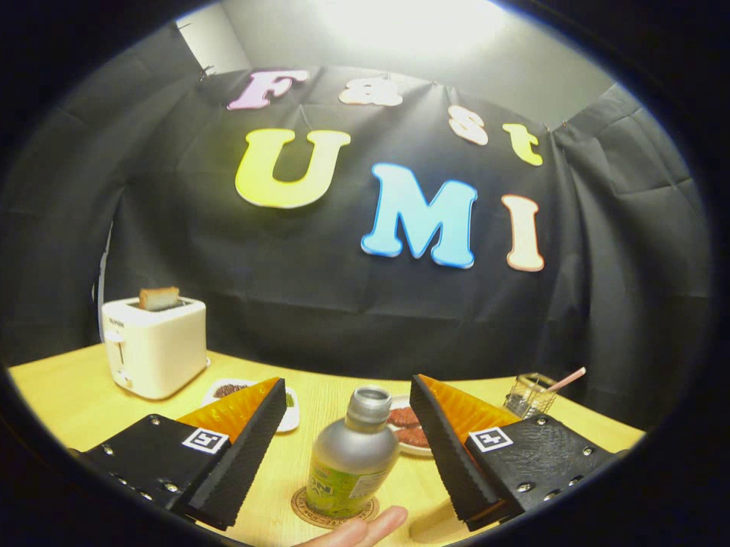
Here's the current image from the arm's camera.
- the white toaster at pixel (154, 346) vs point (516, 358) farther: Point (516, 358).
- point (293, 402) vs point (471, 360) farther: Point (471, 360).
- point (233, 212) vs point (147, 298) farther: Point (233, 212).
